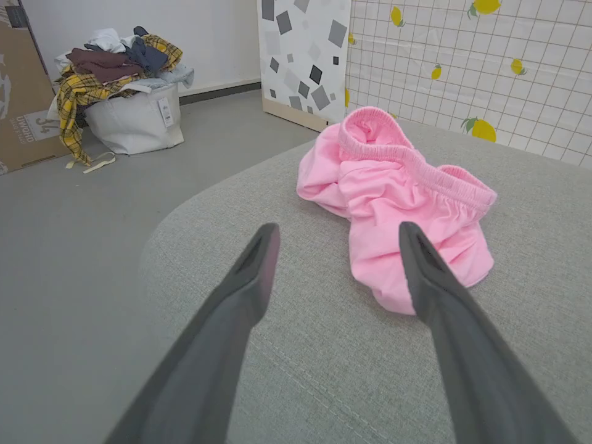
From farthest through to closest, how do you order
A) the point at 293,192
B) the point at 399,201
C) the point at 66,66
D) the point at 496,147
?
the point at 66,66 > the point at 496,147 > the point at 293,192 > the point at 399,201

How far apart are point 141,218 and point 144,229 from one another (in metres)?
0.053

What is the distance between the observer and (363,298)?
22.7 cm

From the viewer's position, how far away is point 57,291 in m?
0.695

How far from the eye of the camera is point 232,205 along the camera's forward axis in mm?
342

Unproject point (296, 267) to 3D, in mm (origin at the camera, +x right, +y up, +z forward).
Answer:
(1, -38, 258)

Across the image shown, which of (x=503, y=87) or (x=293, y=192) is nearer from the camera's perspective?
(x=293, y=192)

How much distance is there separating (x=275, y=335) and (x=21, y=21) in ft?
4.091

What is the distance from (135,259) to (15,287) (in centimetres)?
24.8

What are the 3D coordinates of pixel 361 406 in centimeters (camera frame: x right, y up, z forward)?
(4.0, -11.2, 18.3)

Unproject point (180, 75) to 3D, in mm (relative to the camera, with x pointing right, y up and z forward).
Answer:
(-420, 536, 1134)

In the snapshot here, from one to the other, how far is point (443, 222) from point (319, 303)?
110mm

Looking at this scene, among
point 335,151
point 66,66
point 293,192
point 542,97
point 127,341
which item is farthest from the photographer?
point 66,66

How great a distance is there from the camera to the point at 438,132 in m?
0.491

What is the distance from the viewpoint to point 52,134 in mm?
1103

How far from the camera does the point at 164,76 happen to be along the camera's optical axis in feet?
3.601

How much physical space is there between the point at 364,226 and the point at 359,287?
48mm

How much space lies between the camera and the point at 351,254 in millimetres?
236

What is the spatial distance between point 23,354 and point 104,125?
77.2cm

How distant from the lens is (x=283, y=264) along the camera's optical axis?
263 mm

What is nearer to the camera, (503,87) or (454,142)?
(454,142)

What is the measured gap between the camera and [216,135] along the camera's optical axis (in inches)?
51.03

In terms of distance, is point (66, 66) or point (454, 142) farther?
point (66, 66)
